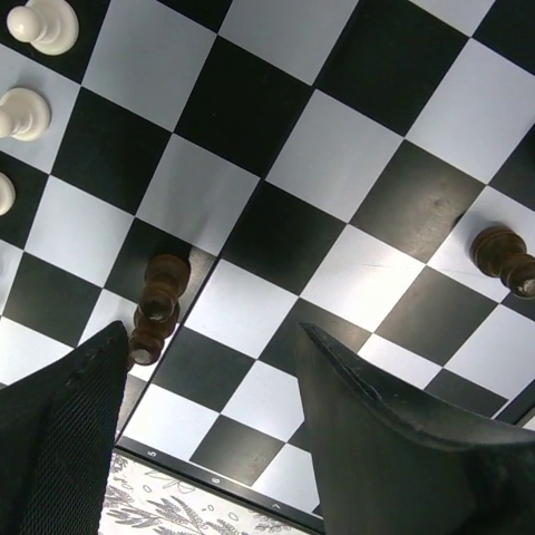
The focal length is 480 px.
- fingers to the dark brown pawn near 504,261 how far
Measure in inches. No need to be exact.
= 4
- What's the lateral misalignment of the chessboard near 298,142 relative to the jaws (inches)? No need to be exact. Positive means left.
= -1
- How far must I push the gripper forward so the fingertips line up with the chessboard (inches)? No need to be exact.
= 2
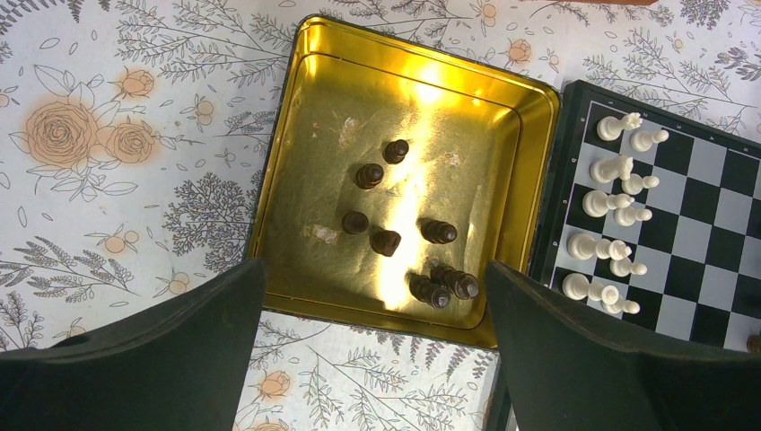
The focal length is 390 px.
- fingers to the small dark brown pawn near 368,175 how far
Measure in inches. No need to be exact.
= 4
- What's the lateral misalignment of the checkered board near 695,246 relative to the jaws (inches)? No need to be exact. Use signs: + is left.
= -10
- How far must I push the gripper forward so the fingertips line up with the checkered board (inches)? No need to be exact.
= 4
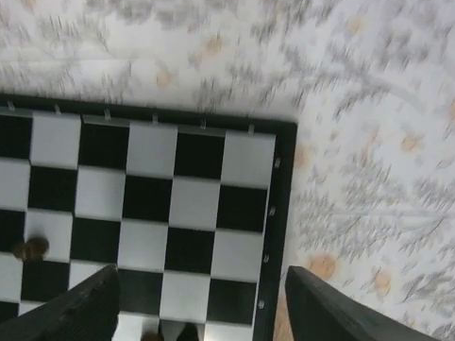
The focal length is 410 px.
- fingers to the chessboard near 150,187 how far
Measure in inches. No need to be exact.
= 5
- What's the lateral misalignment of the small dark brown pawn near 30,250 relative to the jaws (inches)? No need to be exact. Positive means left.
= +5
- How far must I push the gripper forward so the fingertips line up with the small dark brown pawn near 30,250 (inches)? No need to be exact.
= 3
